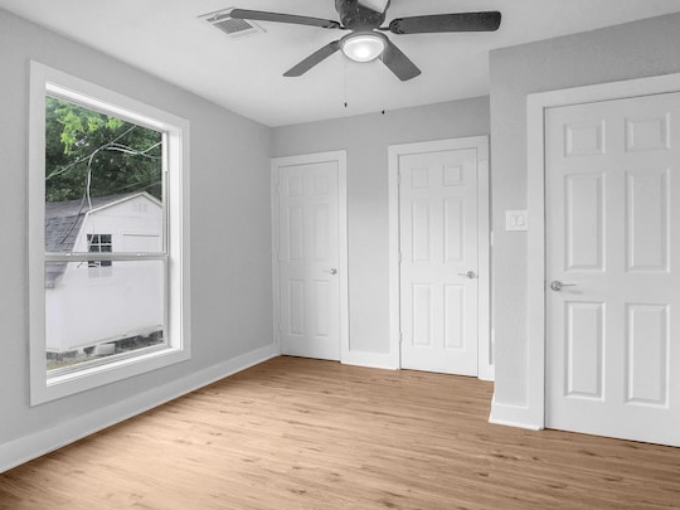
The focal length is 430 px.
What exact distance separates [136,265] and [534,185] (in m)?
2.95

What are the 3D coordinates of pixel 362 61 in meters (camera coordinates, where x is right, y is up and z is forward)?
(0.12, 1.06, 2.33)

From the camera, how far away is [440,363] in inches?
161

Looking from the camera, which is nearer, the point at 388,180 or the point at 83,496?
the point at 83,496

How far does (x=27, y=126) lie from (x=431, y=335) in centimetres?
352

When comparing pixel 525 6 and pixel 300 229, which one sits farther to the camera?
pixel 300 229

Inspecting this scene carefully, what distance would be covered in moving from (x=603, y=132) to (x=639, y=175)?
0.33 metres

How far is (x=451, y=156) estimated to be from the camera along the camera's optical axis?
4008mm

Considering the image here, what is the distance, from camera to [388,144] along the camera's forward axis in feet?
14.0

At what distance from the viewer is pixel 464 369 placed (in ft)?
13.1

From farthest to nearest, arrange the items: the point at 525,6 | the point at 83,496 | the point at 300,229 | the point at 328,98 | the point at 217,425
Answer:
the point at 300,229
the point at 328,98
the point at 217,425
the point at 525,6
the point at 83,496

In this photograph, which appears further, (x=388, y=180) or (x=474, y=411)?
(x=388, y=180)

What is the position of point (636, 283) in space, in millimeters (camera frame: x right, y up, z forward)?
(1804, -176, 2652)

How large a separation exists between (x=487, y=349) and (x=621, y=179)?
72.3 inches

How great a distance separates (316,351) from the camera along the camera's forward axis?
15.3 ft

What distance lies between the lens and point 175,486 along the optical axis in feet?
6.99

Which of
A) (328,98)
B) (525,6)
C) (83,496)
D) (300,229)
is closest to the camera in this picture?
(83,496)

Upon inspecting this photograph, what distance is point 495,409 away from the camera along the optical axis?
9.67 feet

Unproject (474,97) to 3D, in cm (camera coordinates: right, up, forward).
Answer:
(122, 143, 390)

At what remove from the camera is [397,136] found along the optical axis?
13.9ft

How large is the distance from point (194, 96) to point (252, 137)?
893 millimetres

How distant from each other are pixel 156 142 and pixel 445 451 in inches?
123

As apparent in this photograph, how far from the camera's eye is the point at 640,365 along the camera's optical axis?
104 inches
